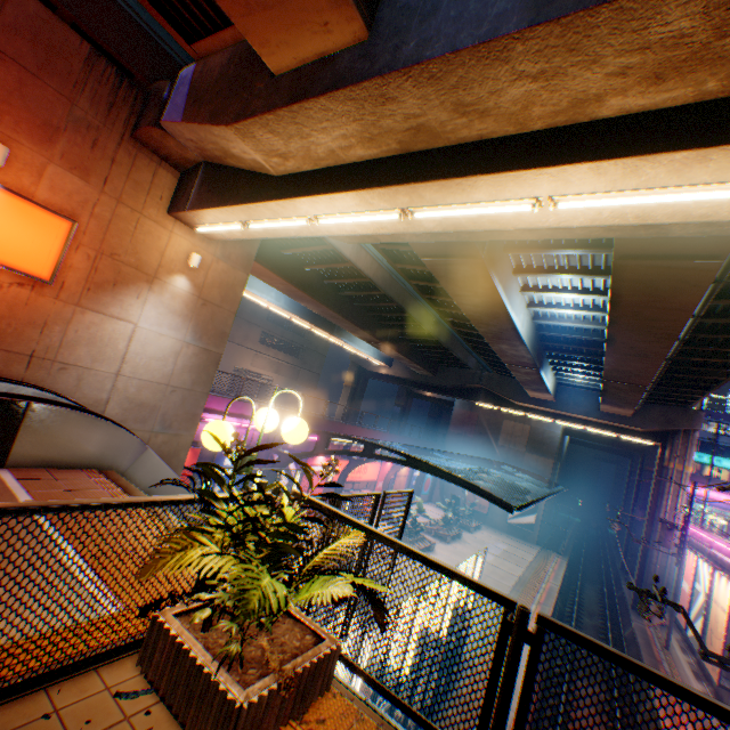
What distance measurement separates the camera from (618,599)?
31.3 meters

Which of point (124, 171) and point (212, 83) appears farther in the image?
point (124, 171)

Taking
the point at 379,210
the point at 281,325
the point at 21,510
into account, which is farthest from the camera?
the point at 281,325

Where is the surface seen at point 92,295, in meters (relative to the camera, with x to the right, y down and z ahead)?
(-7.17, -1.82, 9.62)

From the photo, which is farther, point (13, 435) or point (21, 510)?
point (13, 435)

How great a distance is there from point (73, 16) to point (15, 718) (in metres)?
12.9

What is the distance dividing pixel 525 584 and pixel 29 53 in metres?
33.8

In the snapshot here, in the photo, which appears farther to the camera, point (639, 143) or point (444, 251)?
point (444, 251)

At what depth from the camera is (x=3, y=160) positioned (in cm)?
762

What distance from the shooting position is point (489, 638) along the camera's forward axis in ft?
55.8

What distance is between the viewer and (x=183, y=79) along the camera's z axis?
888 centimetres

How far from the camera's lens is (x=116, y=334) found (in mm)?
10234

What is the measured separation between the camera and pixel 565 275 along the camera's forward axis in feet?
43.0

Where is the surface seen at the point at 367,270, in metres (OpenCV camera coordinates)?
(0.15, -5.02, 19.45)

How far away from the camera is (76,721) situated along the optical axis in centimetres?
222

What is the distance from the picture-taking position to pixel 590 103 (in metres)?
4.64

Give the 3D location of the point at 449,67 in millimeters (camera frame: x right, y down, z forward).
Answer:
(1098, -3838, 4715)

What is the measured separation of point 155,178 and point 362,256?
10.3 m

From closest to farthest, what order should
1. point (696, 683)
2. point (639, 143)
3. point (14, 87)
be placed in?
point (639, 143) < point (14, 87) < point (696, 683)

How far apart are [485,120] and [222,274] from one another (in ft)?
32.3

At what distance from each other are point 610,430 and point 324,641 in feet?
113

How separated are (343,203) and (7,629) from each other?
742 centimetres

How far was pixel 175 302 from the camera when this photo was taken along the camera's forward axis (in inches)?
449
